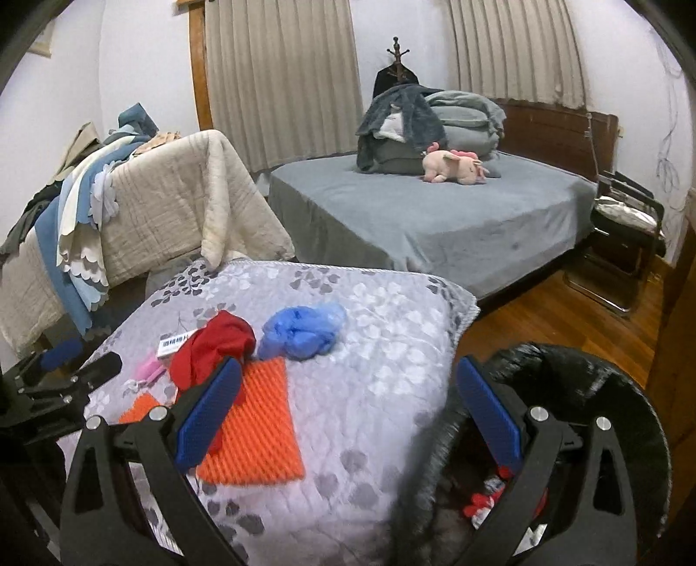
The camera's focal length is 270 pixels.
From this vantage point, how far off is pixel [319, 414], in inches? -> 9.7
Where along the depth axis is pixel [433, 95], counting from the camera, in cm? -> 113.1
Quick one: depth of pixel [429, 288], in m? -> 0.385
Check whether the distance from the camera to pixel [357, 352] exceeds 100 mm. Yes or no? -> Yes.
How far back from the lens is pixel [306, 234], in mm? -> 1316
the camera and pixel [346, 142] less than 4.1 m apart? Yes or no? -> Yes.
